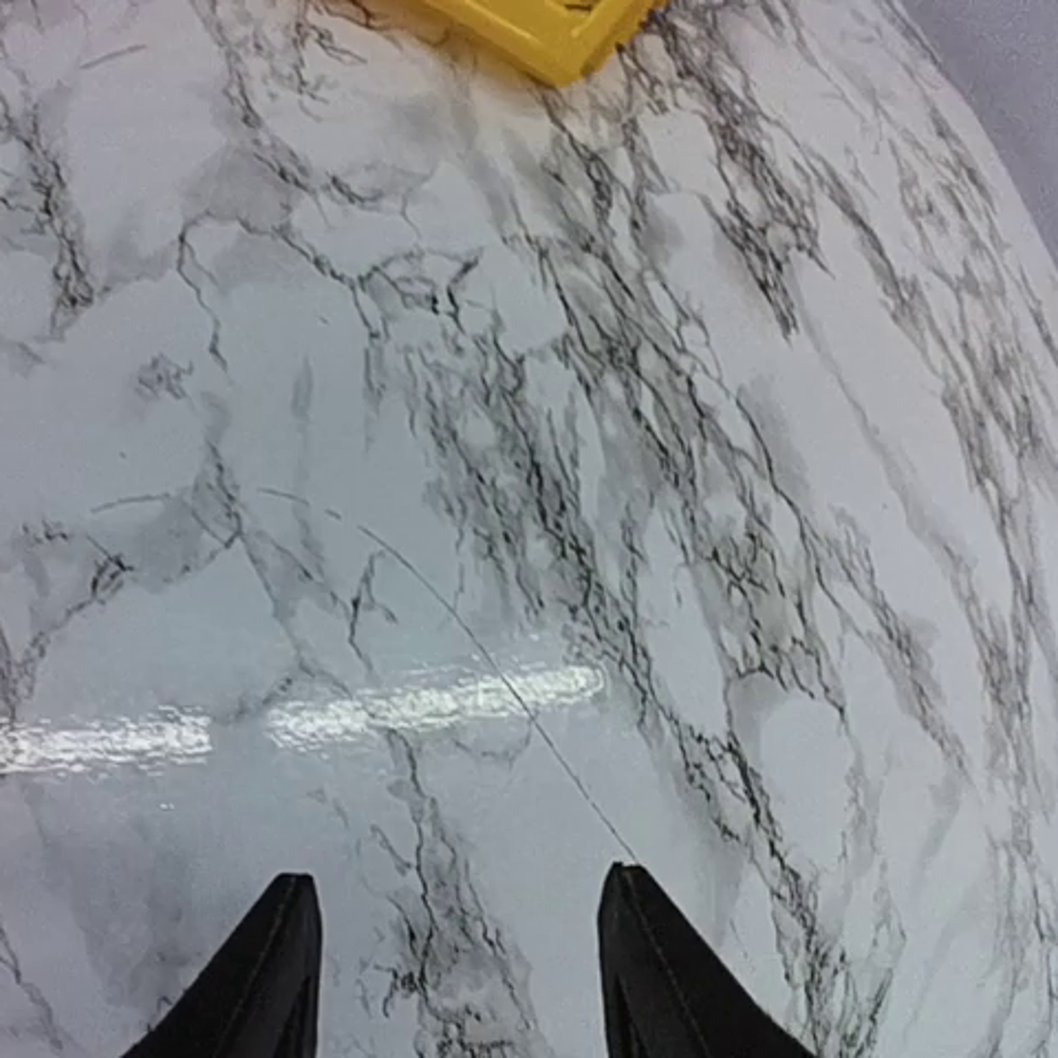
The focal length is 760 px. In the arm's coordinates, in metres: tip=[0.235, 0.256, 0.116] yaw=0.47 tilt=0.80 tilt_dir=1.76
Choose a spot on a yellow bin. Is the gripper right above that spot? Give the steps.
Yellow bin: at (558, 42)
Spot straight below the gripper: (350, 835)
Error right in the image ~ 0.060 m
Error up in the image ~ 0.271 m
Image right, in the arm's axes = (cos(yaw), sin(yaw)) = (cos(0.47), sin(0.47)) = (0.892, 0.453)
Image up, in the arm's axes = (-sin(yaw), cos(yaw)) = (-0.453, 0.892)
Move = error right * image right + error up * image up = 0.060 * (0.892, 0.453) + 0.271 * (-0.453, 0.892) = (-0.069, 0.269) m
Goal = tip + move = (0.235, 0.256) + (-0.069, 0.269) = (0.166, 0.525) m
Length of the move = sqrt((-0.069)**2 + 0.269**2) = 0.278 m
Lined up (within 0.02 m)? 0.278 >= 0.02, so no
